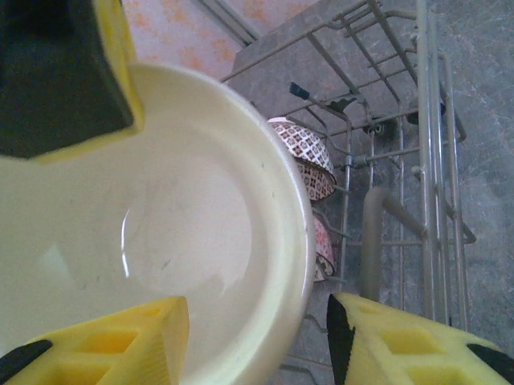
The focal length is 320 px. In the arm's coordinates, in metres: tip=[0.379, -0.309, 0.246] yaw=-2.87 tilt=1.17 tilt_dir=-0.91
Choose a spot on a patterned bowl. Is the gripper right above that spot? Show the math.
Patterned bowl: at (307, 148)
Spot straight below the gripper: (467, 360)
Gap right in the picture ≈ -0.046 m
Gap up in the picture ≈ 0.162 m
Picture right, in the arm's axes = (cos(yaw), sin(yaw)) = (cos(-2.87), sin(-2.87)) = (-0.963, -0.268)
Picture up, in the arm's axes = (-sin(yaw), cos(yaw)) = (0.268, -0.963)
Move = gap right × picture right + gap up × picture up = -0.046 × (-0.963, -0.268) + 0.162 × (0.268, -0.963) = (0.088, -0.144) m
Target = tip + move = (0.379, -0.309) + (0.088, -0.144) = (0.467, -0.453) m
Length of the move = √(0.088² + (-0.144)²) = 0.169 m
Lined up (within 0.02 m)? 0.169 ≥ 0.02, so no
